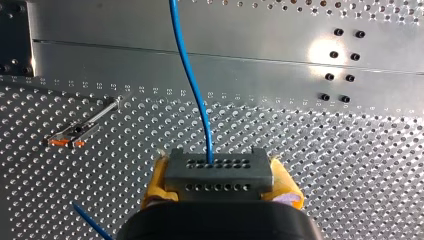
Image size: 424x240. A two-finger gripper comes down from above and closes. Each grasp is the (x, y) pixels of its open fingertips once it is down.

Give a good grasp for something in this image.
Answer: [[75, 119], [77, 147]]

